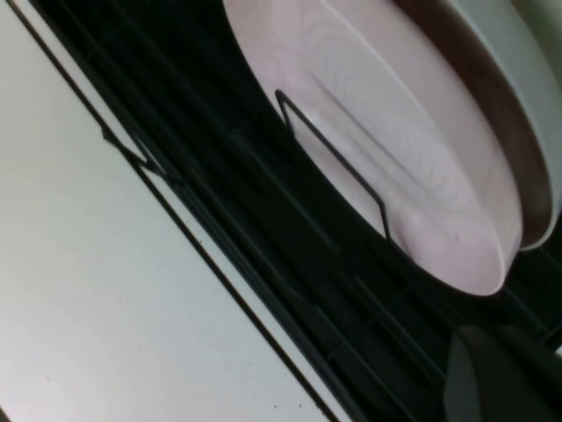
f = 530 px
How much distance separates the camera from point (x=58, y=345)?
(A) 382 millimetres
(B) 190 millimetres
(A)
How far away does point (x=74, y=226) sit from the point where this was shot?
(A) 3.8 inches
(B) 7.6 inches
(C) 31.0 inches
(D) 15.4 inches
(D)
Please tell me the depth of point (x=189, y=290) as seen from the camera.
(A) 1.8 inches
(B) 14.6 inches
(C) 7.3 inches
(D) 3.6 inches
(B)
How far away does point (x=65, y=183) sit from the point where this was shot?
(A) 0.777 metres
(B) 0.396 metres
(B)
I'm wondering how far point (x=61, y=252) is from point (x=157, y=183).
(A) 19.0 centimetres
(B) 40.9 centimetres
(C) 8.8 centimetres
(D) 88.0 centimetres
(C)
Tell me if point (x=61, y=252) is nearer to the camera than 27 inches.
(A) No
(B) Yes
(B)
